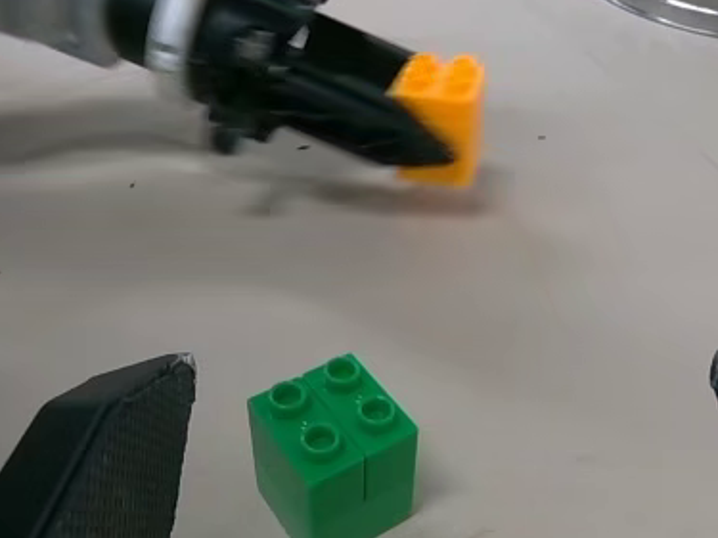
Operator: Can you measure pixel x=226, y=291 to pixel x=337, y=117 in cm? Leave out the unit.
Robot: 7.4
Operator: I'd like the distance from the camera to pixel x=328, y=205. I need it in cm. Leave out the unit.
Robot: 30.7
Operator: Which is the more distant of pixel x=56, y=445 and pixel x=337, y=117?
Robot: pixel x=337, y=117
Operator: In this photo, does pixel x=226, y=291 lie less than 40 centimetres from the point the shot was taken from? Write 1 for yes and 0 for no.
Robot: 1
Operator: Can you estimate how far pixel x=460, y=90 is from pixel x=134, y=311 in cm? Leave out the unit.
Robot: 14.8
Operator: What distance is pixel x=460, y=90 from the camera at in cm? Leave out the unit.
Robot: 29.8
